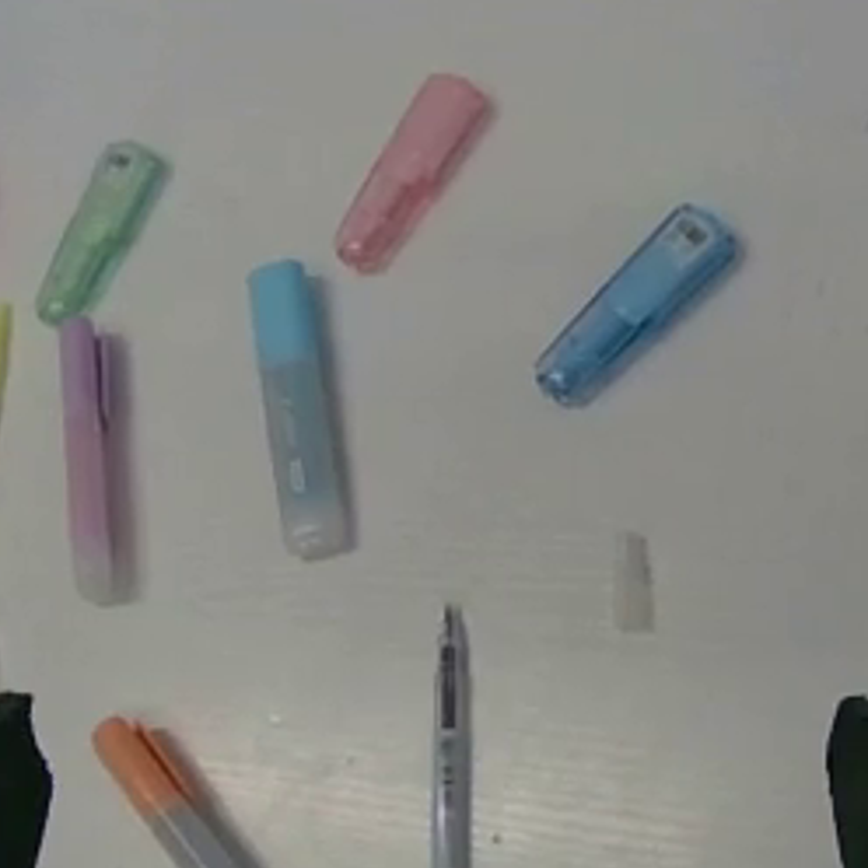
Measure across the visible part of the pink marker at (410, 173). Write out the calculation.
Physical size ≈ 8.3 cm
Endpoints: (354, 268), (465, 82)
Size in pixels = sqrt((465 - 354)^2 + (268 - 82)^2) = 217 px
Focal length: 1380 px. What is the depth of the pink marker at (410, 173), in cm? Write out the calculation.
Distance from the camera = focal length * physical size / size in pixels = 1380 * 8.3 / 217 = 52.8 cm
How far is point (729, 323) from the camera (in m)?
0.48
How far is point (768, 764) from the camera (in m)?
0.43
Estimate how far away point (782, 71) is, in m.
0.50
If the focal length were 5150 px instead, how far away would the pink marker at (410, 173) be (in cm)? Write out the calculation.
Distance from the camera = focal length * physical size / size in pixels = 5150 * 8.3 / 217 = 197.0 cm
